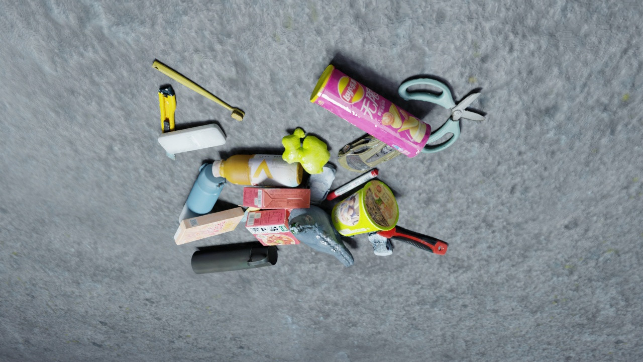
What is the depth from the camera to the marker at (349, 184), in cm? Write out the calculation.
Opposite edges: (326, 198), (378, 170)
Real span across the line of sight ~ 13.1 cm
Span in pixels = sqrt((378 - 326)**2 + (198 - 170)**2) = 59 px
Focal length ~ 460 px
Distance = focal length * real span / span in pixels = 460 * 13.1 / 59 = 102.1 cm
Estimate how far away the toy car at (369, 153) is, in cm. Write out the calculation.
Opposite edges: (338, 160), (400, 153)
Real span across the line of sight ~ 12.5 cm
Span in pixels = sqrt((400 - 338)**2 + (160 - 153)**2) = 62 px
Distance = focal length * real span / span in pixels = 460 * 12.5 / 62 = 92.7 cm
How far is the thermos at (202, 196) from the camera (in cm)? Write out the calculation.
Opposite edges: (204, 163), (179, 223)
Real span across the line of sight ~ 15.4 cm
Span in pixels = sqrt((204 - 179)**2 + (223 - 163)**2) = 65 px
Distance = focal length * real span / span in pixels = 460 * 15.4 / 65 = 109.0 cm
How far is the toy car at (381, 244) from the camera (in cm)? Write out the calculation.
Opposite edges: (369, 234), (392, 253)
Real span across the line of sight ~ 7.7 cm
Span in pixels = sqrt((392 - 369)**2 + (253 - 234)**2) = 30 px
Distance = focal length * real span / span in pixels = 460 * 7.7 / 30 = 118.1 cm
